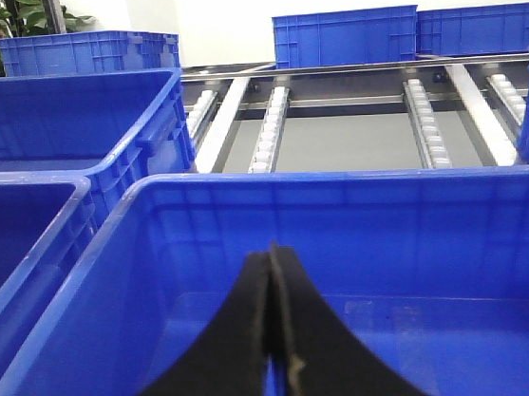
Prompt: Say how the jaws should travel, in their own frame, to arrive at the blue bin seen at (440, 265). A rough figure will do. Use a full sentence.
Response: In the end effector's own frame, reaching the blue bin seen at (440, 265) takes a move of 0.18 meters to the right, 0.20 meters down and 0.30 meters forward.

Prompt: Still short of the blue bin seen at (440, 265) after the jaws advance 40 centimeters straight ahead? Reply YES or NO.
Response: NO

